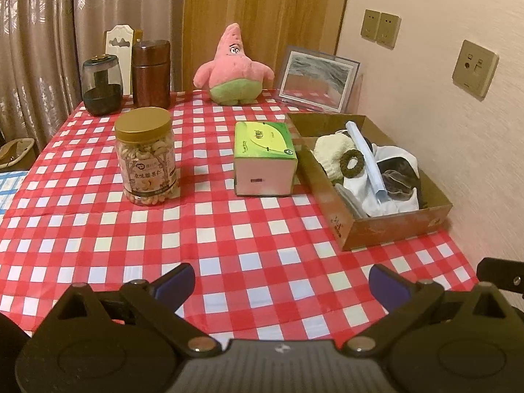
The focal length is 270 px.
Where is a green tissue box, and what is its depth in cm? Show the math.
Location: (264, 159)
Edges: (234, 158), (297, 158)
Size in the image = 297 − 234 = 63 px
Physical size ≈ 9.8 cm
Distance from the camera = focal length × physical size / size in the image = 270 × 9.8 / 63 = 42.0 cm
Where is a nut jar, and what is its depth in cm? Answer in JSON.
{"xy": [147, 157], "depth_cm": 36.8}
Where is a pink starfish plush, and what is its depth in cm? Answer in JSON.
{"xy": [233, 68], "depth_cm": 66.9}
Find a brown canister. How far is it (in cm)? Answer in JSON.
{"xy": [151, 75], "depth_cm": 61.1}
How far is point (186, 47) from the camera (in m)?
0.712
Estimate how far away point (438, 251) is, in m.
0.417
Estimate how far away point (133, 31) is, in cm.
92.7
